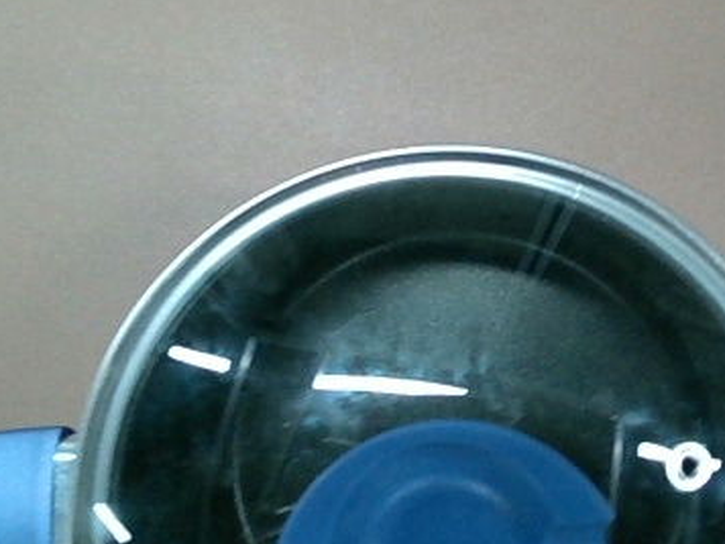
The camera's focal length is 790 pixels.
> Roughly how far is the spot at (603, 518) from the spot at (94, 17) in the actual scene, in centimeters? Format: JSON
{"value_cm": 23.2}
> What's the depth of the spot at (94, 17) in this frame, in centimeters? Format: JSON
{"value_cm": 27.5}
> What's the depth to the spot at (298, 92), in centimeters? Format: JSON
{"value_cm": 26.6}
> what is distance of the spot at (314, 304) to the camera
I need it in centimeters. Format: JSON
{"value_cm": 22.6}
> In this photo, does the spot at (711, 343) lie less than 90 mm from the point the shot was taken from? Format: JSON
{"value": false}
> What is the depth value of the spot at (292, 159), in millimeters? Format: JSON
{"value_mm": 266}
